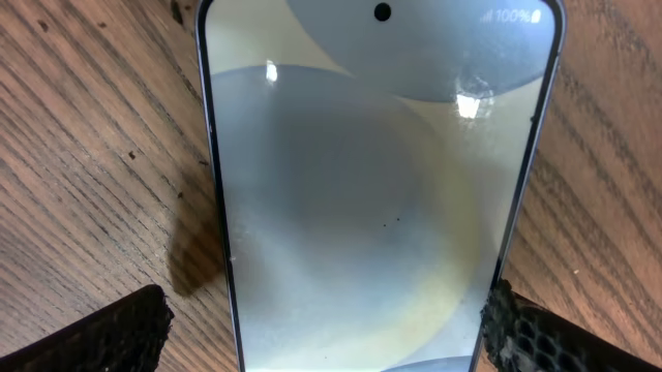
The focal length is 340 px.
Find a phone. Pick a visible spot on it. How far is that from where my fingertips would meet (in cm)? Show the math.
Where the fingertips would meet: at (328, 305), depth ≈ 9.5 cm
Phone: at (375, 96), depth ≈ 7.8 cm
Forward = object depth - fingertip depth = 7.8 - 9.5 = -1.7 cm
Right of the fingertips ≈ 1.1 cm
Down from the fingertips ≈ -5.5 cm
Total distance = sqrt(forward^2 + right^2 + down^2) = sqrt((-1.7)^2 + 1.1^2 + (-5.5)^2) = 5.9 cm
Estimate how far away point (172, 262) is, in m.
0.10
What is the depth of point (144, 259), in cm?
9.9
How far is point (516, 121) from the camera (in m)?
0.08
